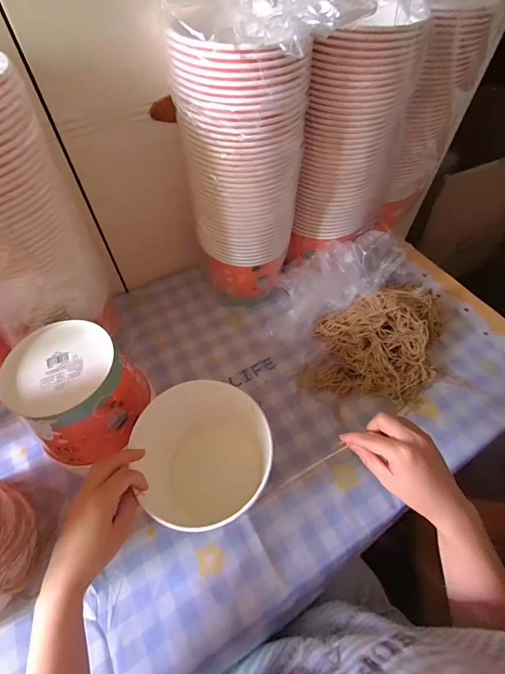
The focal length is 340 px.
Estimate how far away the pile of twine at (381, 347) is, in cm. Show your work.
Edges: (301, 374), (436, 374)
Real size ≈ 23.9 cm
Apparent size = 436 - 301 = 135 px
Distance from the camera = focal length × real size / apparent size = 340 × 23.9 / 135 = 60.2 cm
